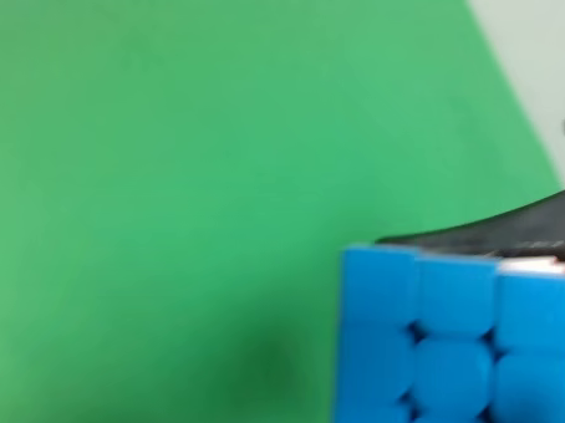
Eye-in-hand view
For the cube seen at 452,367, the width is 0.7 inches.
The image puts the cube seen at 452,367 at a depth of 7.2 inches.
